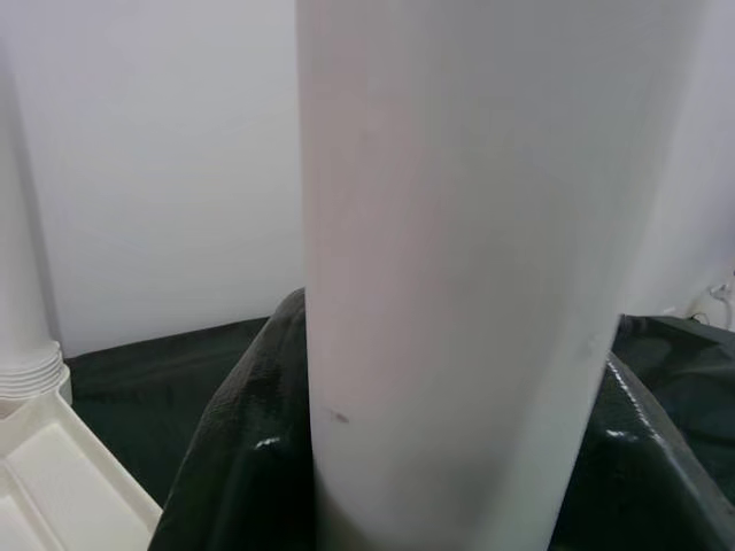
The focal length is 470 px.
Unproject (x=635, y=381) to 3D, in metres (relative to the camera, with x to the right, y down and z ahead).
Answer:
(0.038, 0.015, 0.068)

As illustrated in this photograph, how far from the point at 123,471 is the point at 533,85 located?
1.311 ft

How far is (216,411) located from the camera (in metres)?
0.060

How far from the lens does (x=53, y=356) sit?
39.9 cm

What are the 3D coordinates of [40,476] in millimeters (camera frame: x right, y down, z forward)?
(-238, 141, 325)

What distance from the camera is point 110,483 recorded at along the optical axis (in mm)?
337

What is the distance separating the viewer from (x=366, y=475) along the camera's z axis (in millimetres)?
56

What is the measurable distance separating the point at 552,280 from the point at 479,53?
1.08 inches

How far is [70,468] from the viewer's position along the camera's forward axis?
0.341 meters

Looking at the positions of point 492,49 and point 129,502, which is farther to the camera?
point 129,502

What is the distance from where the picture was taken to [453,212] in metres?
0.053

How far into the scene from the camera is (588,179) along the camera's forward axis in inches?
2.04

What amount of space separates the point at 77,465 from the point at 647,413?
15.89 inches

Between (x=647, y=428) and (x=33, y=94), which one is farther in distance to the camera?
(x=33, y=94)

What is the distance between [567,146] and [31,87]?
0.464m

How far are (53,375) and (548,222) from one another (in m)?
0.461

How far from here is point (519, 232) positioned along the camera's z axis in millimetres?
53

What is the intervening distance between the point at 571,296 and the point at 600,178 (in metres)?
0.015

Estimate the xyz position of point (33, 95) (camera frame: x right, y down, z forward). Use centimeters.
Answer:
(-28.1, -15.2, 37.5)

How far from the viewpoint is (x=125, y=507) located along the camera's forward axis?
321mm

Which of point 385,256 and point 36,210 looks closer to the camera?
point 385,256
